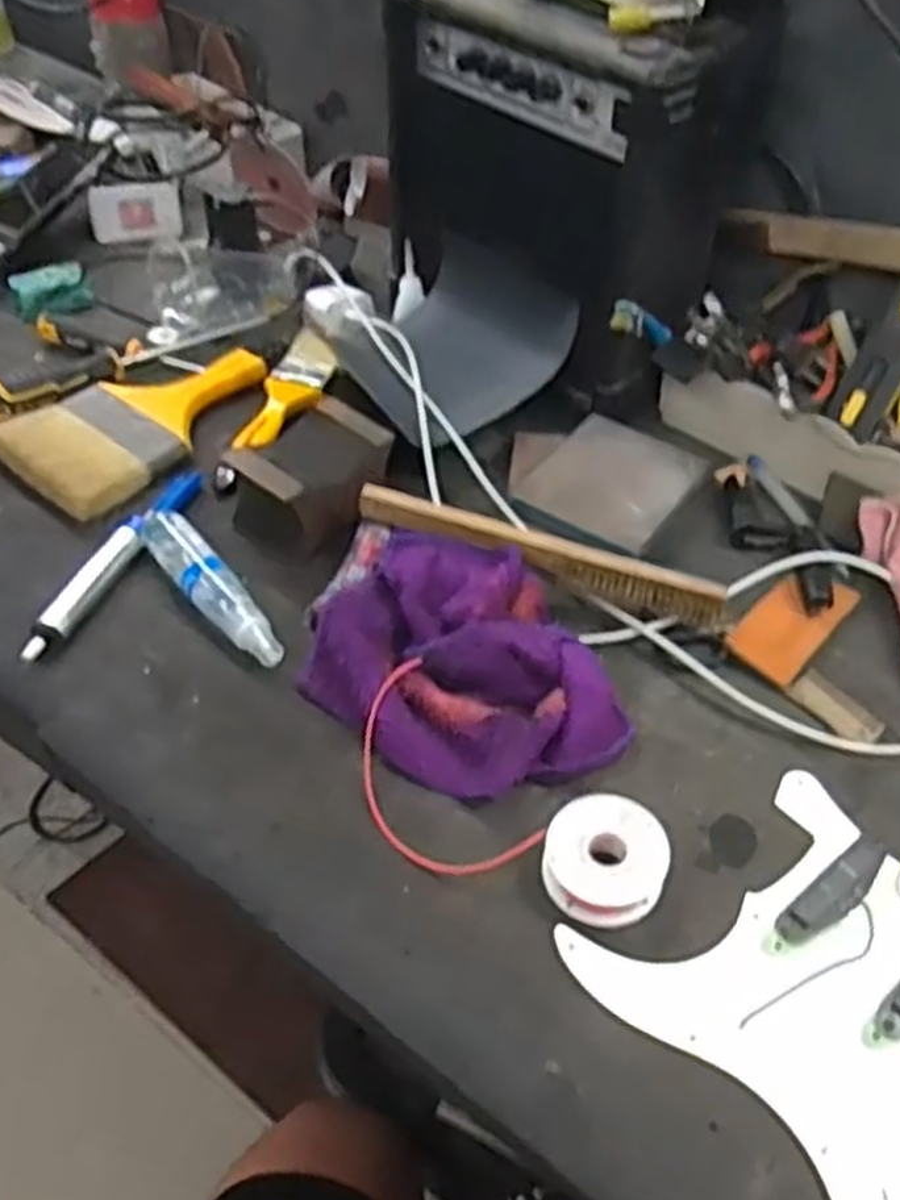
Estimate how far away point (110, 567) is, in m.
0.63
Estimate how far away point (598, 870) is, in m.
0.51
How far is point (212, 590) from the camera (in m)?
0.60
